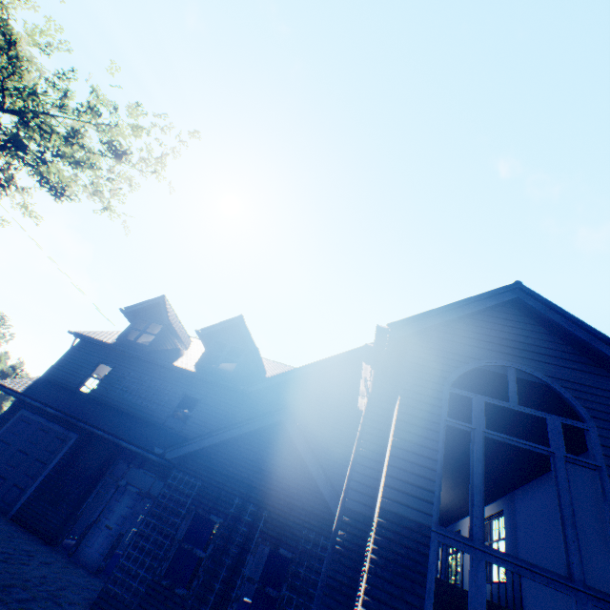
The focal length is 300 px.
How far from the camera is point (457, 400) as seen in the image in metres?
7.61

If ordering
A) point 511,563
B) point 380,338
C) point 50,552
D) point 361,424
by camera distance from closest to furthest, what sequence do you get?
point 511,563 → point 380,338 → point 361,424 → point 50,552

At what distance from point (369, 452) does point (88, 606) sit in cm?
752

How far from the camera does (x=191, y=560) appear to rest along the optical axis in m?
7.75

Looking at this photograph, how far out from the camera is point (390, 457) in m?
5.34

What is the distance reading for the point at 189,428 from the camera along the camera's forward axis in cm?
1226

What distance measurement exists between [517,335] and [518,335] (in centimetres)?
4

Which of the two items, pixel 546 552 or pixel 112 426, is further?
pixel 112 426

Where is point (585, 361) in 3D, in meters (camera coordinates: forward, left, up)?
(6.25, -5.76, -1.16)

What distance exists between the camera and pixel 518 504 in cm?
972

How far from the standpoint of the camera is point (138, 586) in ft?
23.6

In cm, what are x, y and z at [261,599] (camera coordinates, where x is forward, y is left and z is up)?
(724, 103, -700)

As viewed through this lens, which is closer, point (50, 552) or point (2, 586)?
point (2, 586)

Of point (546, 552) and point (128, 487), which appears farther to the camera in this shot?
point (128, 487)

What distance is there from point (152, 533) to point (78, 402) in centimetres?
762

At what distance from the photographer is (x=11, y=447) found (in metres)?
12.4

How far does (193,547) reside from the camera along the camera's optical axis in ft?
24.9

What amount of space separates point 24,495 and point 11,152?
14635mm

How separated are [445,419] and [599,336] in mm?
3469

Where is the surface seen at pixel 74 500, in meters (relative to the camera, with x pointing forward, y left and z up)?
(10.81, 8.16, -6.94)

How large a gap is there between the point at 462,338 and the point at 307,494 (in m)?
5.73

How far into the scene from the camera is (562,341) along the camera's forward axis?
6609 millimetres

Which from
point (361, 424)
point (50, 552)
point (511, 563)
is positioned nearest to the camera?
point (511, 563)
